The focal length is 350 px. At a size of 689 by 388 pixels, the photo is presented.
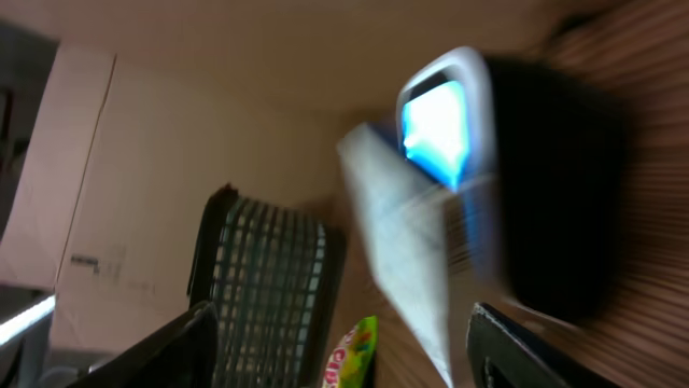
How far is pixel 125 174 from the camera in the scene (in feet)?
2.77

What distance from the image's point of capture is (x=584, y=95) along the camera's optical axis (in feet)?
0.52

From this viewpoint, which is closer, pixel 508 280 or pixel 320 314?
pixel 508 280

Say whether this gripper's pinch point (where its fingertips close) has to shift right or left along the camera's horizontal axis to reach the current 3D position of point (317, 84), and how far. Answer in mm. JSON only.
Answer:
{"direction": "left", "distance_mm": 37}

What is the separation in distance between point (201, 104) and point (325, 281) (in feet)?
1.70

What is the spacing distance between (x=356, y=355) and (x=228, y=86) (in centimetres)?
57.2

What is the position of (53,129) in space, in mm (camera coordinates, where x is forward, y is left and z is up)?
(781, 651, 141)

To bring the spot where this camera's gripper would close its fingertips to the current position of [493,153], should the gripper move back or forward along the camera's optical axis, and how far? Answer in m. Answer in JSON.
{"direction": "forward", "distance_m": 0.044}

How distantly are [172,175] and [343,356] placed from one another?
2.181 feet

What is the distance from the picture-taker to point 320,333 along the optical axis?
0.70m

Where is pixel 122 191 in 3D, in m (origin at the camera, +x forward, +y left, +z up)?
(0.853, 0.539, 0.003)

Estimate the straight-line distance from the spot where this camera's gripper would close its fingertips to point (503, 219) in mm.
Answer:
84

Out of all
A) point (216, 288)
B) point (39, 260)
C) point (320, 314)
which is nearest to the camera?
point (216, 288)

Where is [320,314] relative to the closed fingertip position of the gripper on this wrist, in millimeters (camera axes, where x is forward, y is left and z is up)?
(605, 42, -209)

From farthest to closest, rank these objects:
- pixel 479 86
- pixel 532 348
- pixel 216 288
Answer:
pixel 216 288, pixel 479 86, pixel 532 348

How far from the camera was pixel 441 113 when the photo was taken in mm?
162

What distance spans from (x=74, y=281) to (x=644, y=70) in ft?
3.64

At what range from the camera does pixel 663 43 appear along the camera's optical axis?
155 millimetres

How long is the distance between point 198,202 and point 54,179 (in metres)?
0.32

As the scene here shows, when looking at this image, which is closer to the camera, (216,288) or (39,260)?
(216,288)

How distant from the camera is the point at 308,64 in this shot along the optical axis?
46.7 cm

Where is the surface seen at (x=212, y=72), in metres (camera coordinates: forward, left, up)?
(0.629, 0.233, 0.217)

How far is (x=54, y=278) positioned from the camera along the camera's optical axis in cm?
83.8

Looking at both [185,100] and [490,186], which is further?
[185,100]

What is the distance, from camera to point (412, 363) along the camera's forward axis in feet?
0.99

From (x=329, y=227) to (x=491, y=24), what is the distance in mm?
556

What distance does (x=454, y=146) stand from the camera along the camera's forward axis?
0.15 meters
